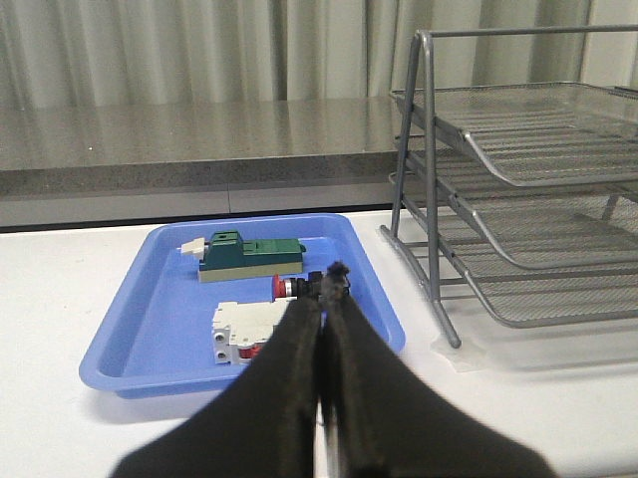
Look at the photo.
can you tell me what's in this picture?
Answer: a blue tray holding a few small green, white and dark objects sits on a white table beside a grey tiered rack, with a dark blurry gripper in front.
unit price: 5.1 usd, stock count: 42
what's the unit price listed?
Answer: 5.1 usd
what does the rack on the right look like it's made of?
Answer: metal wire or mesh
Which has the lower depth value, the blue tray at (150, 319) or the white block at (244, 329)?
Answer: It's the white block.
